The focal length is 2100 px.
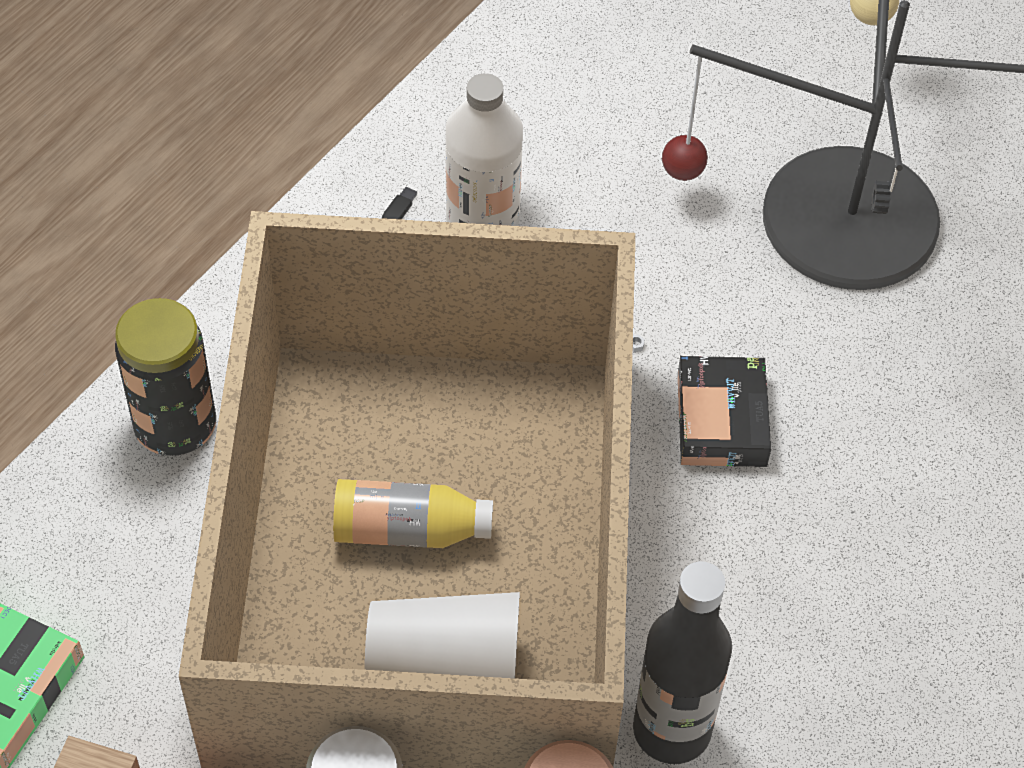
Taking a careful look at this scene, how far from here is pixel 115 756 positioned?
150.9 centimetres

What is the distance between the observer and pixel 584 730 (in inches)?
56.99

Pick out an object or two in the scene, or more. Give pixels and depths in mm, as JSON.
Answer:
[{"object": "cup", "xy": [444, 635], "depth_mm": 1528}, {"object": "jar", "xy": [165, 376], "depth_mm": 1609}]

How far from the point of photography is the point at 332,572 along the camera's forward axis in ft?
5.402

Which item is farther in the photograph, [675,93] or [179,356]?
[675,93]

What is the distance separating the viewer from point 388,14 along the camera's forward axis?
2814mm

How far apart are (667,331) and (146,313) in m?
0.448

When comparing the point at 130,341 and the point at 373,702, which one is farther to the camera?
the point at 130,341

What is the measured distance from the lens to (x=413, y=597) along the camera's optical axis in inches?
64.41

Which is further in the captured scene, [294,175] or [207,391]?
[294,175]

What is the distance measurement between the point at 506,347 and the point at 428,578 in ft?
0.714

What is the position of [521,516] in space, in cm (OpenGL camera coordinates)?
(0.8, -10.6, -167.9)

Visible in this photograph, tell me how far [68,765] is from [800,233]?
2.535 feet

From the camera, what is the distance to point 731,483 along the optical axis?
170.4 cm

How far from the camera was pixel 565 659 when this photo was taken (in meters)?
1.609

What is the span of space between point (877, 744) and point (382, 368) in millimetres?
509

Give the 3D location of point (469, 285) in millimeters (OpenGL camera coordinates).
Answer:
(-34, 79, -1677)

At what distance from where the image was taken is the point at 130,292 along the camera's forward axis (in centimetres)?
254.8
